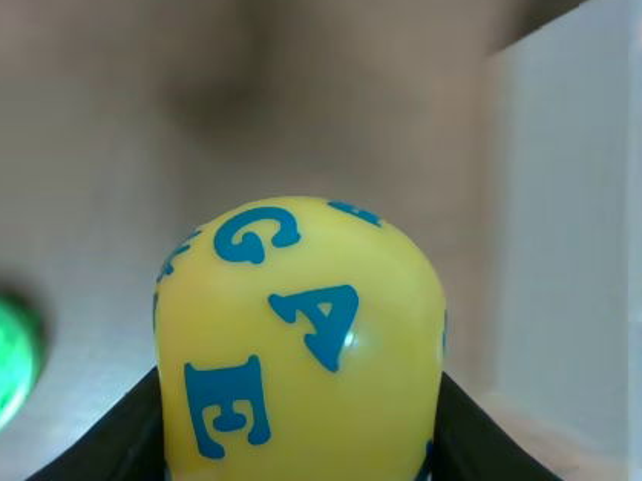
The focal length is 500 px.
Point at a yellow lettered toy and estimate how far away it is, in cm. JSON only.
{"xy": [299, 331], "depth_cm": 6.7}
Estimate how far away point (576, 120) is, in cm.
20.7
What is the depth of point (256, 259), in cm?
7.3
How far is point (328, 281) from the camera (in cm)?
7.1
